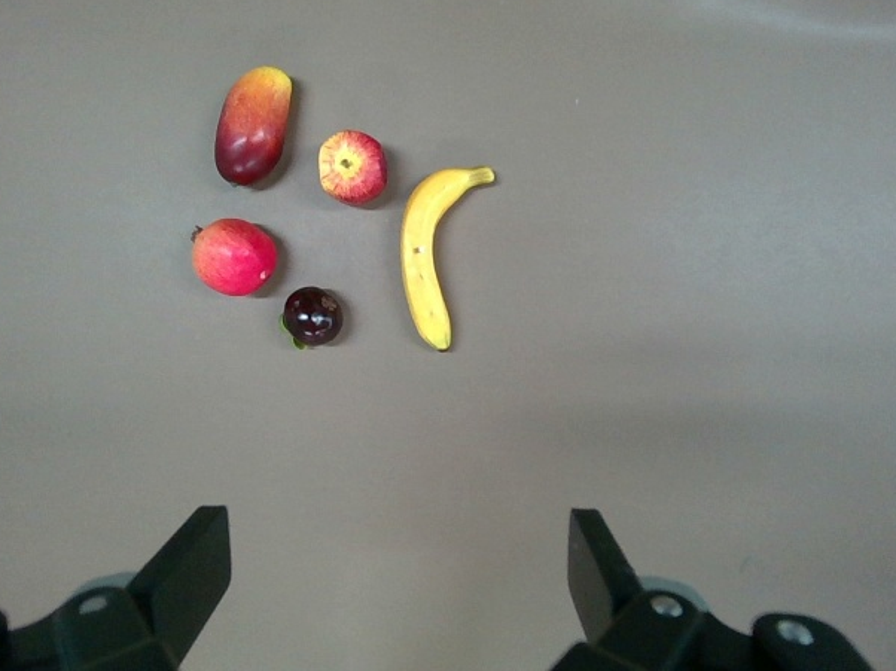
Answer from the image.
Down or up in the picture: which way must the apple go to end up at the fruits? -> Down.
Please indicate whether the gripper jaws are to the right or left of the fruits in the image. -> Right.
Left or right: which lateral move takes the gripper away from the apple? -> Right.
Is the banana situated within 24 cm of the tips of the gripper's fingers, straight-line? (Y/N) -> N.
